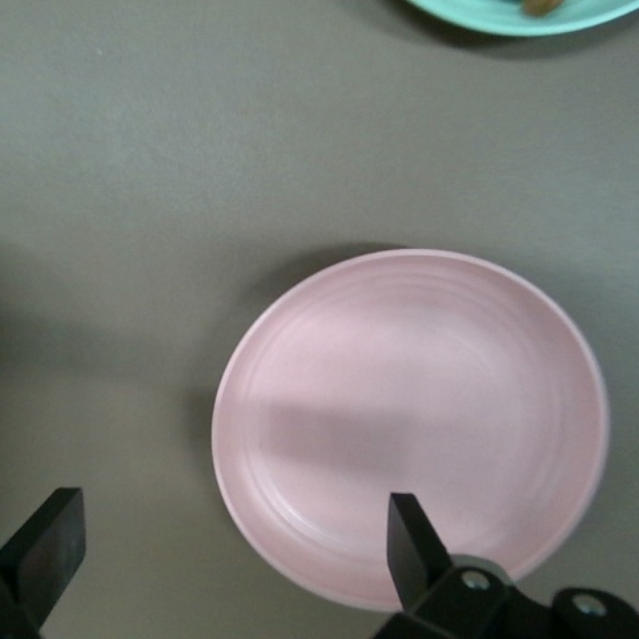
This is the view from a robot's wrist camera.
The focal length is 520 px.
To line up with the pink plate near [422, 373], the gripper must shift right.
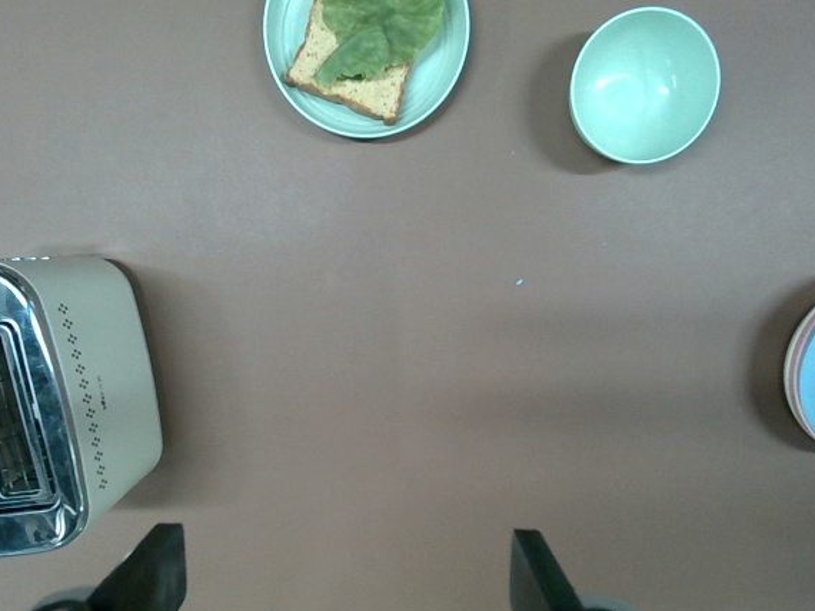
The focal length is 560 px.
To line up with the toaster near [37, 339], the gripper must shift left.
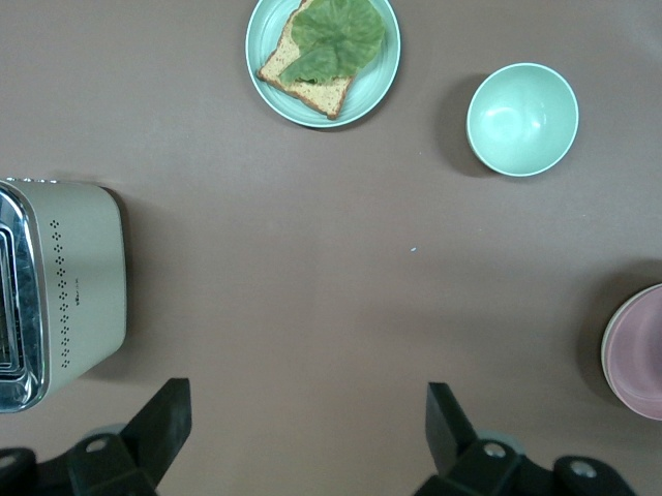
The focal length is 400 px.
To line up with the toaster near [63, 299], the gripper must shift left.
